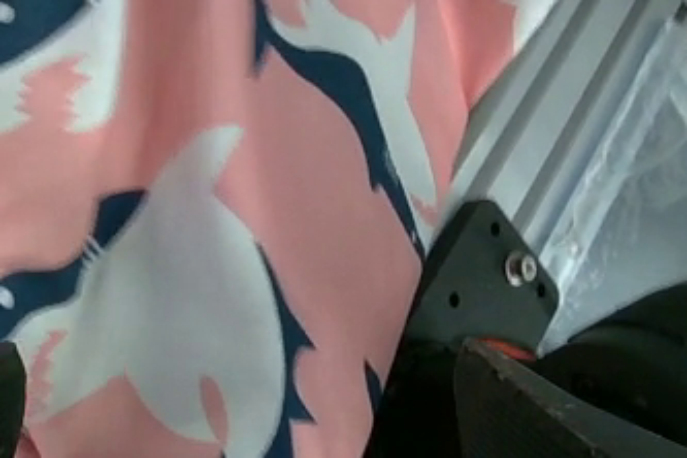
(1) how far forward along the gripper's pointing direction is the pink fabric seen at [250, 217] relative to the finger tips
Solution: 6.3 centimeters
